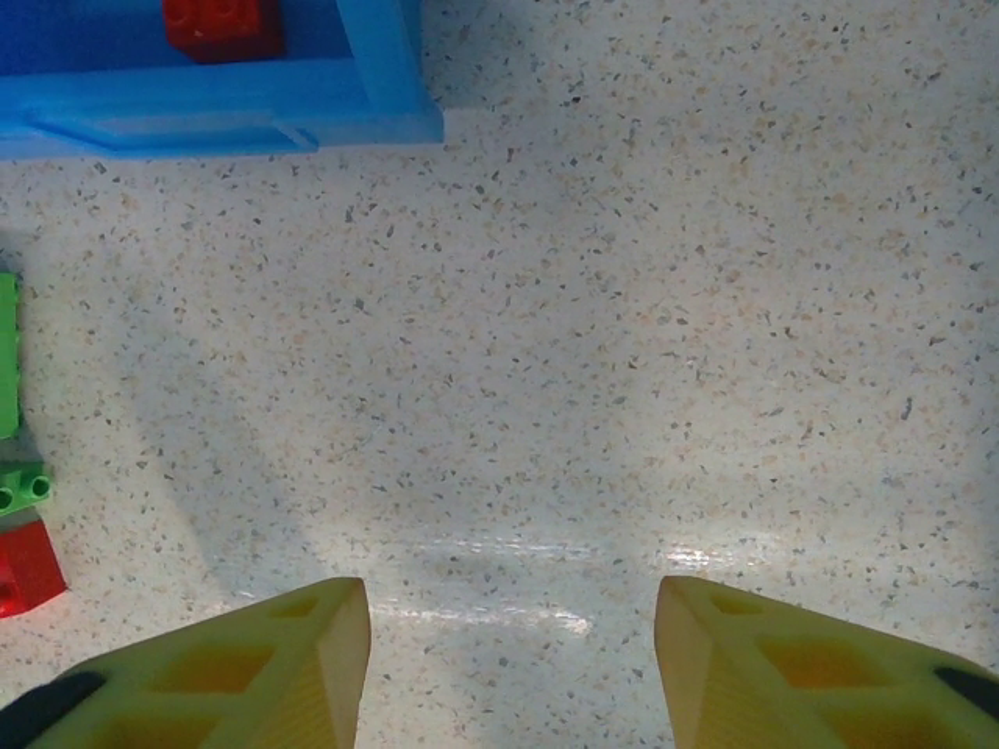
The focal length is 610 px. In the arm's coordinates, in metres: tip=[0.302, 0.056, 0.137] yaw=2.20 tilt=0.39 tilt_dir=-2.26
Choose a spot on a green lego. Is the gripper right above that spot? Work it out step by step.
Green lego: pixel (25, 484)
Spot straight below the gripper: (546, 447)
Offset right in the picture ≈ -0.198 m
Offset up in the picture ≈ -0.014 m
Picture right, in the arm's axes = (cos(yaw), sin(yaw)) = (cos(2.20), sin(2.20)) = (-0.589, 0.808)
Picture up, in the arm's axes = (-sin(yaw), cos(yaw)) = (-0.808, -0.589)
Move = offset right × picture right + offset up × picture up = -0.198 × (-0.589, 0.808) + (-0.014) × (-0.808, -0.589) = (0.128, -0.152) m
Goal = tip + move = (0.302, 0.056) + (0.128, -0.152) = (0.430, -0.096) m
Distance to move = √(0.128² + (-0.152)²) = 0.199 m
Lined up (within 0.02 m)? 0.199 ≥ 0.02, so no
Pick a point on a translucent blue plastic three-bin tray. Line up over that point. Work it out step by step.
Translucent blue plastic three-bin tray: pixel (95, 81)
Spot straight below the gripper: (546, 447)
Offset right in the picture ≈ -0.119 m
Offset up in the picture ≈ 0.112 m
Picture right, in the arm's axes = (cos(yaw), sin(yaw)) = (cos(2.20), sin(2.20)) = (-0.589, 0.808)
Picture up, in the arm's axes = (-sin(yaw), cos(yaw)) = (-0.808, -0.589)
Move = offset right × picture right + offset up × picture up = -0.119 × (-0.589, 0.808) + 0.112 × (-0.808, -0.589) = (-0.020, -0.162) m
Goal = tip + move = (0.302, 0.056) + (-0.020, -0.162) = (0.282, -0.106) m
Distance to move = √((-0.020)² + (-0.162)²) = 0.163 m
Lined up before the move (within 0.02 m)? 0.163 ≥ 0.02, so no
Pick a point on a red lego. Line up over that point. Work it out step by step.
Red lego: pixel (209, 30)
Spot straight below the gripper: (546, 447)
Offset right in the picture ≈ -0.104 m
Offset up in the picture ≈ 0.139 m
Picture right, in the arm's axes = (cos(yaw), sin(yaw)) = (cos(2.20), sin(2.20)) = (-0.589, 0.808)
Picture up, in the arm's axes = (-sin(yaw), cos(yaw)) = (-0.808, -0.589)
Move = offset right × picture right + offset up × picture up = -0.104 × (-0.589, 0.808) + 0.139 × (-0.808, -0.589) = (-0.051, -0.166) m
Goal = tip + move = (0.302, 0.056) + (-0.051, -0.166) = (0.251, -0.110) m
Distance to move = √((-0.051)² + (-0.166)²) = 0.174 m
Lined up before the move (within 0.02 m)? 0.174 ≥ 0.02, so no
